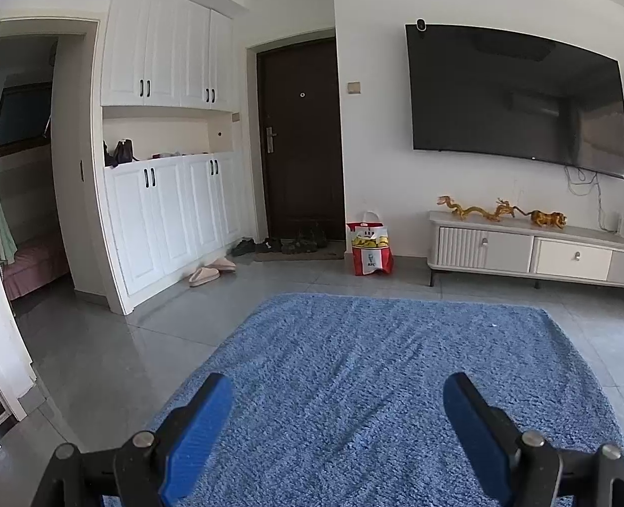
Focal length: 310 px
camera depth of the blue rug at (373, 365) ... 41cm
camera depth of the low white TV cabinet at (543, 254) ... 142cm
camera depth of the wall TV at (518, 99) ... 140cm
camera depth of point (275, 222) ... 308cm
